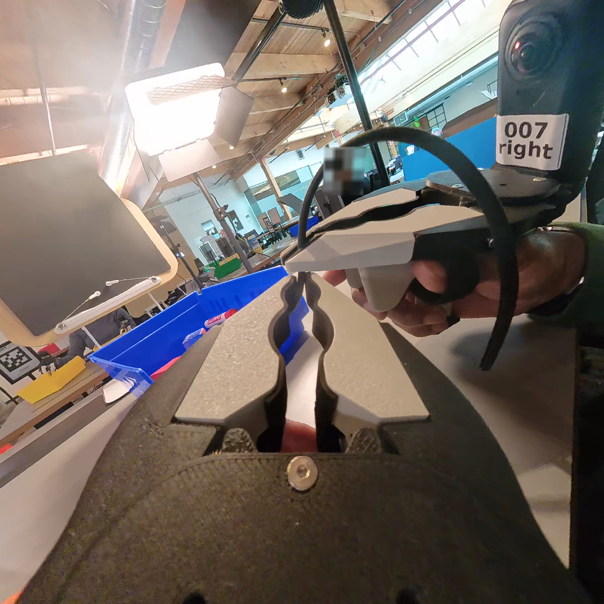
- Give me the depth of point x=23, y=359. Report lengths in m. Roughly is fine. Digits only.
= 2.11
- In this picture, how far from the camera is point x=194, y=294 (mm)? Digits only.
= 538
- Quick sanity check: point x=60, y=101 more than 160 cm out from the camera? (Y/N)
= Y.
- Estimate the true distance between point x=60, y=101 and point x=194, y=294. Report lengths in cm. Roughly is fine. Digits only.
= 446
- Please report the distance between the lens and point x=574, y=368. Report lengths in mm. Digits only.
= 161
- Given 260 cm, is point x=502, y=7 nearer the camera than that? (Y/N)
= N.
